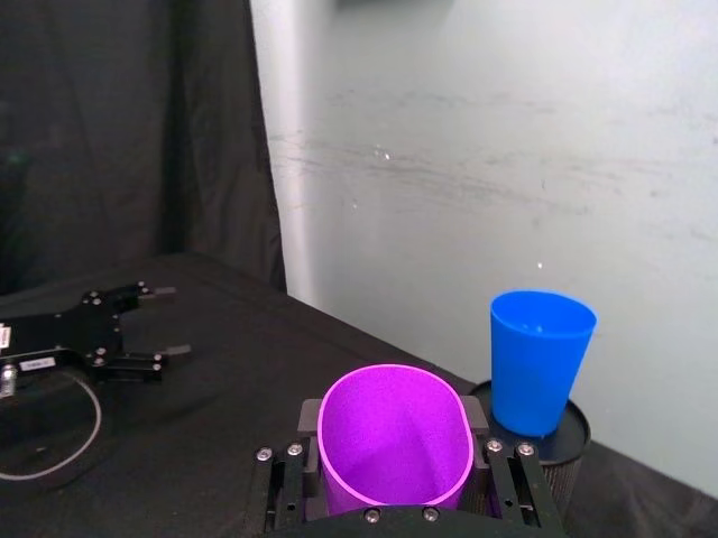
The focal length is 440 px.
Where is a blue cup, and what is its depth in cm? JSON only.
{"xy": [527, 376], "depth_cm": 26.7}
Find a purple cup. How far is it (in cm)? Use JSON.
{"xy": [393, 432], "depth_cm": 17.0}
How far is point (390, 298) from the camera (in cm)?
95.9
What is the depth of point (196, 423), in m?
0.43
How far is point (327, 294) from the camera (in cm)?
110.4
